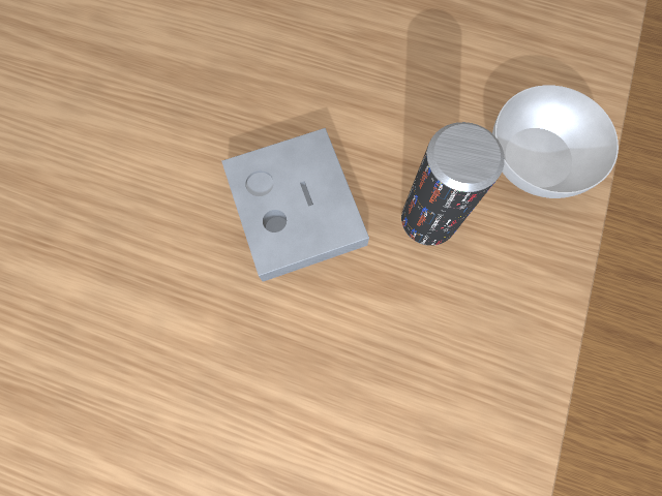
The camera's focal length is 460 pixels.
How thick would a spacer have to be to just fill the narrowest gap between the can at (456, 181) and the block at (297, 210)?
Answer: 1.5 inches.
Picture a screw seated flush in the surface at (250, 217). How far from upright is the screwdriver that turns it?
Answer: 0 degrees.
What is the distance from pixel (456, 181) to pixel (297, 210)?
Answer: 6.3 inches.
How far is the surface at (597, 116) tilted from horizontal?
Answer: 82 degrees.
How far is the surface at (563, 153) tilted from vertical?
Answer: 90 degrees.
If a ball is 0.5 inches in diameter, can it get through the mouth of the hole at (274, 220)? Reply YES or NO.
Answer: YES.
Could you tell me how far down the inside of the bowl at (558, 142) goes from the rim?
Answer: 1.5 inches.
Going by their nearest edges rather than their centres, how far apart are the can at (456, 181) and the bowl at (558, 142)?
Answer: 1.9 inches.
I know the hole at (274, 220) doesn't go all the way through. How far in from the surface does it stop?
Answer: 0.8 inches.
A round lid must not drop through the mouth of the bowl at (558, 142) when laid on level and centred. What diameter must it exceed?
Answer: 4.3 inches.
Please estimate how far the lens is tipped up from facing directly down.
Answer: 16 degrees.
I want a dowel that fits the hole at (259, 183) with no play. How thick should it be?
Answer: 1.0 inches.
